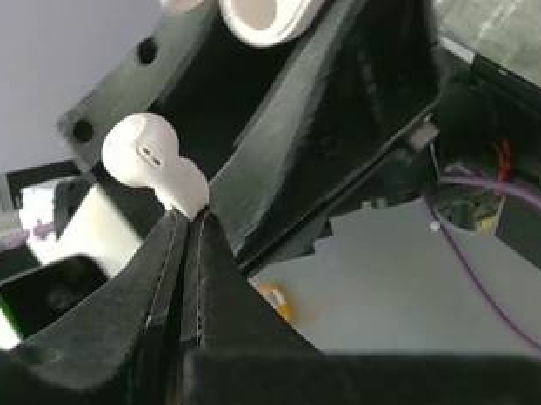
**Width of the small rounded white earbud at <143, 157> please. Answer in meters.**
0.013

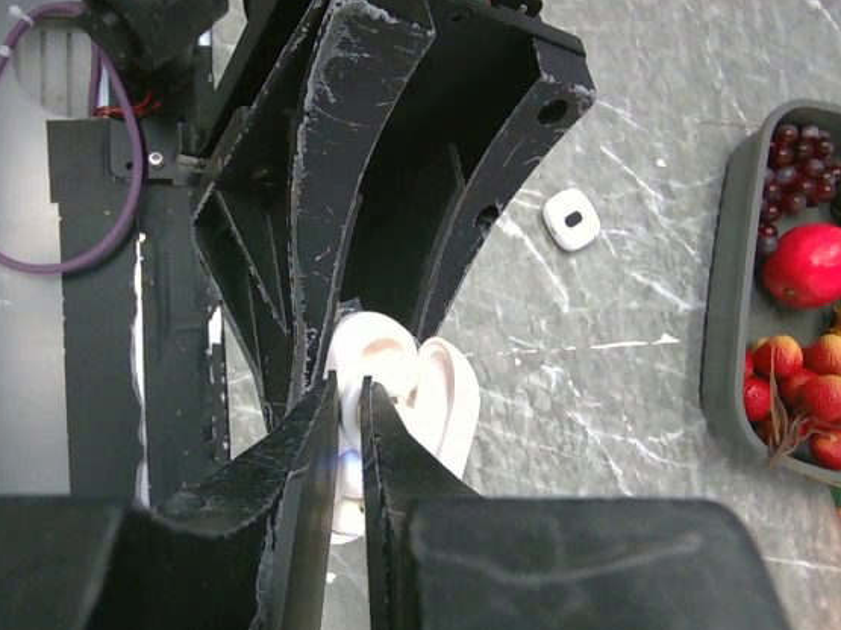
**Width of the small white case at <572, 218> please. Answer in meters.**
0.048

